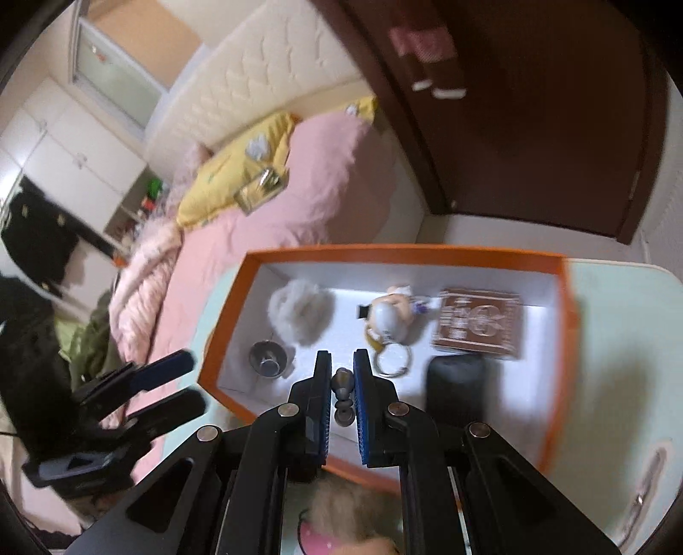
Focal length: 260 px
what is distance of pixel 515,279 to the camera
~13.2 centimeters
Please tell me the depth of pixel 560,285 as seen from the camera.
~10.7 centimeters
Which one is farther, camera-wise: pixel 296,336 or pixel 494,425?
Pixel 296,336
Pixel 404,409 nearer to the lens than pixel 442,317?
Yes
